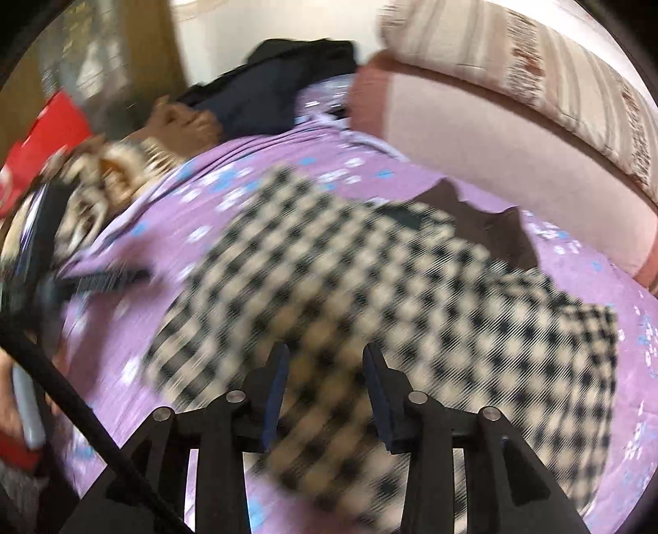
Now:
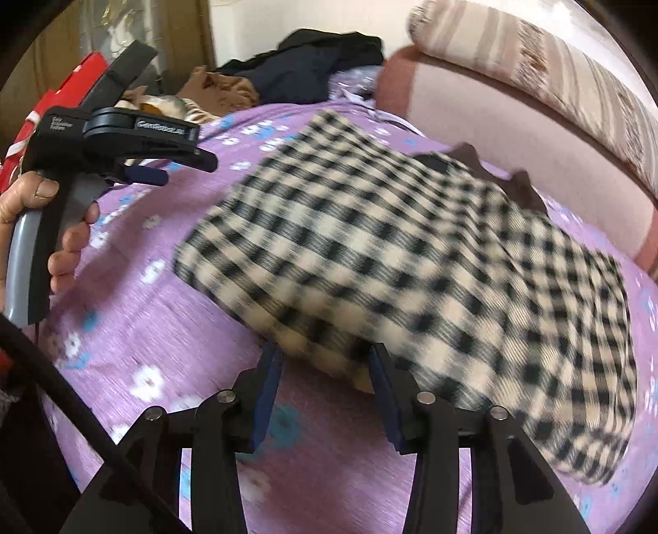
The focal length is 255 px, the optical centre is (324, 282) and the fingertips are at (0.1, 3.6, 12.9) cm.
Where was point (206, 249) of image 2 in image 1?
[172, 356]
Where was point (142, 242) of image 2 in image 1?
[116, 333]
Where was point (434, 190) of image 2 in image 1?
[403, 261]
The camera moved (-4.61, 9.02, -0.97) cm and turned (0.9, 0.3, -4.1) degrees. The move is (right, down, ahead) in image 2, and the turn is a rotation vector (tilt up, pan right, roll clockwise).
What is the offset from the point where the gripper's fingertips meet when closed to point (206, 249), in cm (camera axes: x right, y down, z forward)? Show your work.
Match in image 1: (172, 356)
Lens distortion: too large to triangulate
Estimated depth ≈ 18.7 cm
Right of the camera ≈ -9.5 cm
Down from the camera ≈ -2.7 cm
Offset = (right, down, depth) - fingertips = (-9.5, -2.7, 18.7) - (0.1, 3.6, 12.9) = (-9.6, -6.3, 5.8) cm
Between the fingers? no
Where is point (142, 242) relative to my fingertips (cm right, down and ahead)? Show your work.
Match in image 1: (116, 333)
Lens distortion: too large to triangulate
Estimated depth ≈ 22.7 cm
Right of the camera ≈ -20.2 cm
Down from the camera ≈ -4.5 cm
Offset = (right, down, depth) - fingertips = (-20.2, -4.5, 22.7) - (0.1, 3.6, 12.9) = (-20.3, -8.1, 9.8) cm
Between the fingers? no
